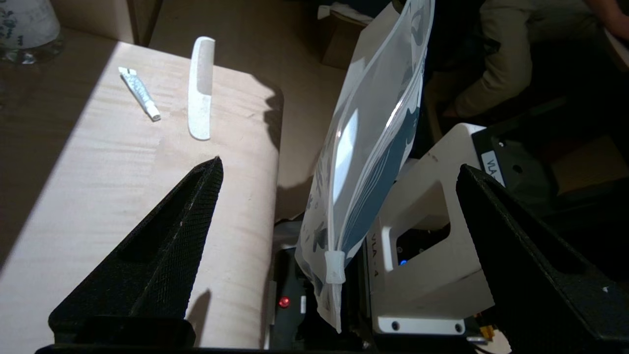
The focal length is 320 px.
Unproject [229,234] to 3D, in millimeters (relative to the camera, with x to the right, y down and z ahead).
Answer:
(-82, 50, 310)

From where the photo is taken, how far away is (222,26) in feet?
4.838

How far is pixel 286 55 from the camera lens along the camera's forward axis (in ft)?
5.068

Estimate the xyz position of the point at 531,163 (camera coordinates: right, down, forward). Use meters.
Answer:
(0.177, -0.016, 0.260)

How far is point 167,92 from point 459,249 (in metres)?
0.347

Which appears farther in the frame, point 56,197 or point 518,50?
point 518,50

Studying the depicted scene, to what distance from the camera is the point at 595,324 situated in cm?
6.4

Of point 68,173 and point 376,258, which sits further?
point 376,258

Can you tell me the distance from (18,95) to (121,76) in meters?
0.091

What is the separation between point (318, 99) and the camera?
1489mm

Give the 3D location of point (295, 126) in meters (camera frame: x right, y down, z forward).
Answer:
(-0.082, -0.244, 1.368)

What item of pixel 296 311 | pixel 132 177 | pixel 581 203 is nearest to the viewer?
pixel 581 203

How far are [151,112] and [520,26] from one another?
147.5cm

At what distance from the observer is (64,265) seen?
255 millimetres

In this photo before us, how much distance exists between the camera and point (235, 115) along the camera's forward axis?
0.380 metres

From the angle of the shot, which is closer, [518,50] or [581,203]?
[581,203]

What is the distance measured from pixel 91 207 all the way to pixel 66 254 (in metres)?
0.044

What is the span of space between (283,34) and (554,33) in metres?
1.222

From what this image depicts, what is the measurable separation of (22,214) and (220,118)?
198 mm

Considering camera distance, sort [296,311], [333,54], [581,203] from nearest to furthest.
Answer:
[581,203]
[296,311]
[333,54]

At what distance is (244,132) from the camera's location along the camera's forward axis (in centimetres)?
37.3

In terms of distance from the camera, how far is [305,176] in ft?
4.159

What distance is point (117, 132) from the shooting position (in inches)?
12.70
